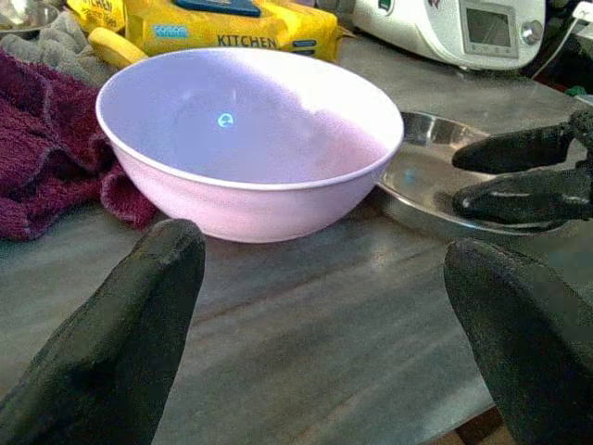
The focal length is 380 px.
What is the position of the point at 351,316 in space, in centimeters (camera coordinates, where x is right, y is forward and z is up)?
(2.3, 17.6, -4.3)

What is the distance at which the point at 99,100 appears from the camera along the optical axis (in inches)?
6.50

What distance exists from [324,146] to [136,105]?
11.6 centimetres

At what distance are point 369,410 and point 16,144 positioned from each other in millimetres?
196

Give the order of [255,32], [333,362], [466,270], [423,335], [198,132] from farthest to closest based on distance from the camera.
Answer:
[255,32] → [198,132] → [423,335] → [333,362] → [466,270]

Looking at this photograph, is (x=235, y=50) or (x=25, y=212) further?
(x=235, y=50)

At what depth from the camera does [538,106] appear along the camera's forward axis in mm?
530

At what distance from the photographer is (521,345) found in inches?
2.79

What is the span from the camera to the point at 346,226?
228 millimetres

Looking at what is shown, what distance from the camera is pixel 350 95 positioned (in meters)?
0.246

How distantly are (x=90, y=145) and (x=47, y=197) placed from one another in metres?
0.037

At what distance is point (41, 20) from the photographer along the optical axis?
0.349 metres

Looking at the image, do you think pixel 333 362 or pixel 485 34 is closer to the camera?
pixel 333 362

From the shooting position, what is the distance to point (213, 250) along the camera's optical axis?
0.190 meters

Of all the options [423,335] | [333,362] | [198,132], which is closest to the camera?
[333,362]

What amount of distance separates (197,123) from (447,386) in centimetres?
19.9

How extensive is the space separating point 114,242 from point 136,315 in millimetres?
134

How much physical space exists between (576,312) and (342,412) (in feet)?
0.326

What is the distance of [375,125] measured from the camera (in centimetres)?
22.9

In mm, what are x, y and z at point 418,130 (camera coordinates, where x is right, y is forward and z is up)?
(101, 323, 81)

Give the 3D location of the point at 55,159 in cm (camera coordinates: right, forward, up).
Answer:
(-12.5, 18.9, 3.3)

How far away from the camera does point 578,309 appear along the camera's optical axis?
65 millimetres

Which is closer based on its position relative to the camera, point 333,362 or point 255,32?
point 333,362
